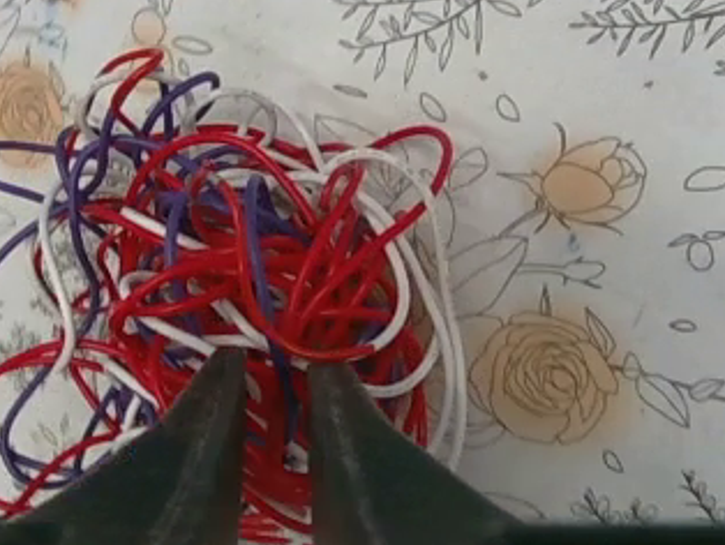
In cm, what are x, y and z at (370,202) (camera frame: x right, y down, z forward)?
(0.1, -1.2, 16.0)

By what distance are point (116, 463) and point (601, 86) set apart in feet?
0.399

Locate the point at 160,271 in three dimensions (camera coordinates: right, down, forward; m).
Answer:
(-0.036, 0.000, 0.157)

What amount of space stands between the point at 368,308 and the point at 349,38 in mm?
65

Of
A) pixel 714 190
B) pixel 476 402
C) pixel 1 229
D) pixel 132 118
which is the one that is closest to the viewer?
pixel 714 190

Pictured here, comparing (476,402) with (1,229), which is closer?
(476,402)

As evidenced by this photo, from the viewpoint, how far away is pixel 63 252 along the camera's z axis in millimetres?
228

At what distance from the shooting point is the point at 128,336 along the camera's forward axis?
158 millimetres

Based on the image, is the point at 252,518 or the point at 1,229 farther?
the point at 1,229

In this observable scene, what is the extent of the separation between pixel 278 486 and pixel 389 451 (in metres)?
0.064

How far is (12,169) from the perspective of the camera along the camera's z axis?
0.765 feet

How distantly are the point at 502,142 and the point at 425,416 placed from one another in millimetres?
57

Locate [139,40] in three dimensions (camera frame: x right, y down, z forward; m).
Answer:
(-0.054, -0.056, 0.215)

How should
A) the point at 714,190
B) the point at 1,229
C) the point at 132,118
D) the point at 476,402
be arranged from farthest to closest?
the point at 1,229
the point at 132,118
the point at 476,402
the point at 714,190

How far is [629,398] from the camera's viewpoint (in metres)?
0.179

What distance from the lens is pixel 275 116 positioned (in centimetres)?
20.1

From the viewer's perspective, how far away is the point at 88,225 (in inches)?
6.99

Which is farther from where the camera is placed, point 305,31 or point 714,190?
point 305,31

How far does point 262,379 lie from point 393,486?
68 mm

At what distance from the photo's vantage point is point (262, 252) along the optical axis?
0.151 metres

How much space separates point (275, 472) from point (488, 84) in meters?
0.087

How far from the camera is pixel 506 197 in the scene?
0.184 metres

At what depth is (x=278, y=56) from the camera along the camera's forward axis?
7.91 inches
